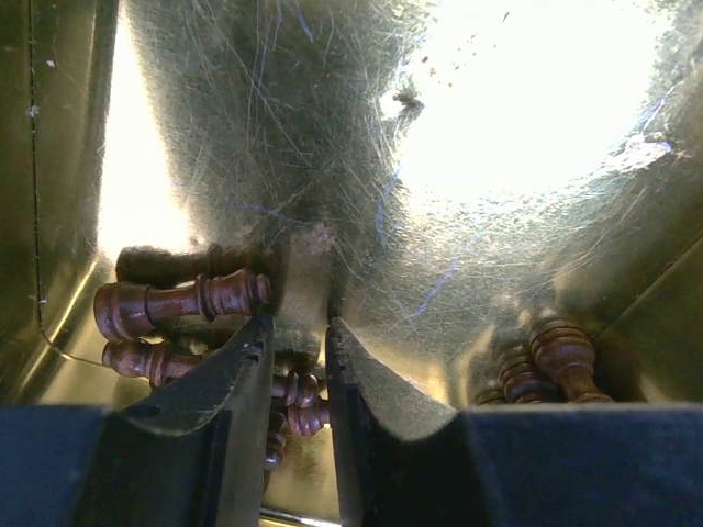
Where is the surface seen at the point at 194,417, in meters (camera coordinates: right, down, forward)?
(-0.023, 0.023, 0.067)

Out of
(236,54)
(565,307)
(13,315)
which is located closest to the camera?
(236,54)

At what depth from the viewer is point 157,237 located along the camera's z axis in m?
0.13

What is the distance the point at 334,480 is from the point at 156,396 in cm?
9.8

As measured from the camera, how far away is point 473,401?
0.17 meters

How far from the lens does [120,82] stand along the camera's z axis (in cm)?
10.3

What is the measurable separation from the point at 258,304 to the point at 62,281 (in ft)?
0.21

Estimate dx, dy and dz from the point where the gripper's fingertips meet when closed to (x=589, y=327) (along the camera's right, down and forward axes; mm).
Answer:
(88, 0, 2)

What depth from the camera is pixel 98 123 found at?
10.9 centimetres

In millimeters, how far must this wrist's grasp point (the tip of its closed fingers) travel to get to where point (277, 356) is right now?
15

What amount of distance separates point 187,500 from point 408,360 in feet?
0.38

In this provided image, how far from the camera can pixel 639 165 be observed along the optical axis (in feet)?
0.39

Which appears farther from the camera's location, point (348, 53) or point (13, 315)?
point (13, 315)

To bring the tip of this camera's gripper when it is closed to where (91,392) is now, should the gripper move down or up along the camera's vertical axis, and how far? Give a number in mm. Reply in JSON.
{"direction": "down", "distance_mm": 23}

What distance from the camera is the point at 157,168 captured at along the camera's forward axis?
0.12 m

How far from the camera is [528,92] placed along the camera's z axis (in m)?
0.11

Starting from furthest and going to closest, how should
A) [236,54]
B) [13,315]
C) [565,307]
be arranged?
1. [565,307]
2. [13,315]
3. [236,54]

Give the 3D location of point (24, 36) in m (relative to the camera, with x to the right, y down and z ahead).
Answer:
(-0.068, -0.048, 0.093)

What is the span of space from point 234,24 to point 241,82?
0.01 meters

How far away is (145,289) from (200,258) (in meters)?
0.02

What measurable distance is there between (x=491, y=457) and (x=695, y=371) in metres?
0.12

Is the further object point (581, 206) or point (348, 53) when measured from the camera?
point (581, 206)

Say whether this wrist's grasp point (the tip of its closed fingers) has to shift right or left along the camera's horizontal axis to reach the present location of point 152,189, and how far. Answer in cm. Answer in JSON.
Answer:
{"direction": "left", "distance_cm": 3.5}

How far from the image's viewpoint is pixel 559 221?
128 mm

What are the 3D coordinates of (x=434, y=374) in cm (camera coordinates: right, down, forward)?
(2.8, 3.8, 16.5)

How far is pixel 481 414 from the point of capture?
3.4cm
